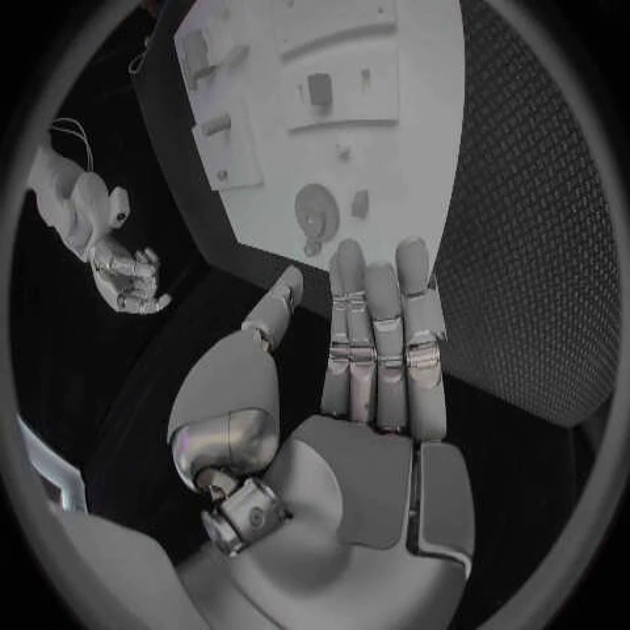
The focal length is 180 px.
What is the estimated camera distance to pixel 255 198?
0.849 ft

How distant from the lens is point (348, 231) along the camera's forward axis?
0.207 meters

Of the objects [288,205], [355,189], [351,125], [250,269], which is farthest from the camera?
[250,269]

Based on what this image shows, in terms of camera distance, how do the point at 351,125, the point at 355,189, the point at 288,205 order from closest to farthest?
the point at 351,125, the point at 355,189, the point at 288,205

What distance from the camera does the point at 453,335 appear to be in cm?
20.3

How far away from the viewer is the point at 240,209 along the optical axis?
298 millimetres

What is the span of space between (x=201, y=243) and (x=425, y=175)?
673mm

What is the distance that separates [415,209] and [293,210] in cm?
15.9

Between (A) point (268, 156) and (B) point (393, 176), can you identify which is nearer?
(B) point (393, 176)

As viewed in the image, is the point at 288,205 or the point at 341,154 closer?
the point at 341,154

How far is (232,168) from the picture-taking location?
22.1cm

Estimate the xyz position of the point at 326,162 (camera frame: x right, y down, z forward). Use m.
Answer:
(0.009, -0.130, 0.165)

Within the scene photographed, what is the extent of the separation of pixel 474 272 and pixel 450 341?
10.0 cm

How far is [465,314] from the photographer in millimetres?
175

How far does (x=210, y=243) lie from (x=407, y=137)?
56.9 cm

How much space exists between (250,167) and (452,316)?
311mm

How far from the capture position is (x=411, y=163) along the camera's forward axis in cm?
12.3

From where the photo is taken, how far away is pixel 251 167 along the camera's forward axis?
0.205m

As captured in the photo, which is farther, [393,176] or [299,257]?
[299,257]

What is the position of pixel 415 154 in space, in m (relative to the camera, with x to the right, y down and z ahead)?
(0.083, -0.109, 0.116)

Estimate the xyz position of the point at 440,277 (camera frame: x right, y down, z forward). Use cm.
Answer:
(13.9, -3.4, 17.4)

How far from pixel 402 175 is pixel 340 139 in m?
0.065

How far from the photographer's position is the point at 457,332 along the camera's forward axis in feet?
0.647
